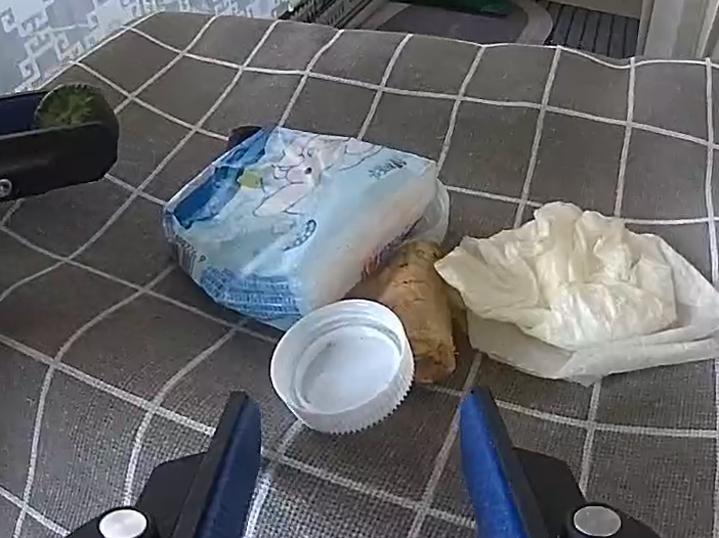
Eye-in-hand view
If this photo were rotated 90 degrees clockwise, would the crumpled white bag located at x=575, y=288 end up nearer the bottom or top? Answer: bottom
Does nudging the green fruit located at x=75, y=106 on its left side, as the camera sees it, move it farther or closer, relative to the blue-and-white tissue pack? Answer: closer
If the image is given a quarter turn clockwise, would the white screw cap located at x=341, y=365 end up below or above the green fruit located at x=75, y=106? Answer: below
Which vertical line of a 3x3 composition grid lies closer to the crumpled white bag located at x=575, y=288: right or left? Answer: right
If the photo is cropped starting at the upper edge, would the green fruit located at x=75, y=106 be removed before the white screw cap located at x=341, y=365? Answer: yes
